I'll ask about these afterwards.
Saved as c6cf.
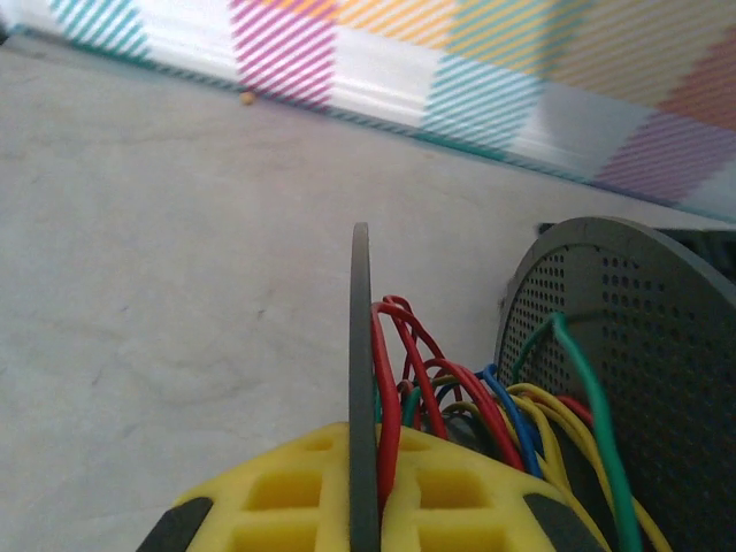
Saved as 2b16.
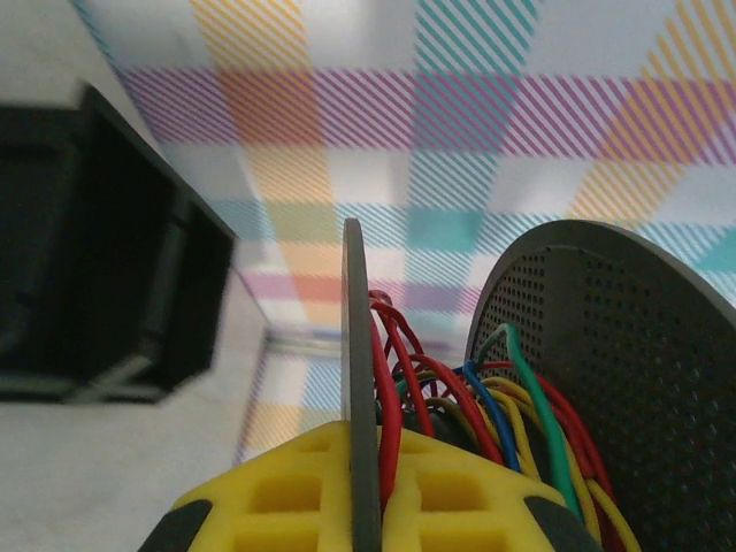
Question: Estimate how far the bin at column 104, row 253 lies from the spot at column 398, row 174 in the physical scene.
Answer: 28.7 centimetres

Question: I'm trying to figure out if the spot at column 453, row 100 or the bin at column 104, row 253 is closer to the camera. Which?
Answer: the bin at column 104, row 253

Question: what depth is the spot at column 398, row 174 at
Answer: 47.9 centimetres

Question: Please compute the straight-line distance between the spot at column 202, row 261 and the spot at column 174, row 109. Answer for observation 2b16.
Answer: 15.0 centimetres

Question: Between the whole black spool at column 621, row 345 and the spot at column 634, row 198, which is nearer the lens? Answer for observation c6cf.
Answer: the whole black spool at column 621, row 345

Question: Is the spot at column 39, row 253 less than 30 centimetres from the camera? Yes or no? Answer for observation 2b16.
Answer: yes

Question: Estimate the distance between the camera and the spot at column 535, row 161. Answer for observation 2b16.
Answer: 44.1 centimetres

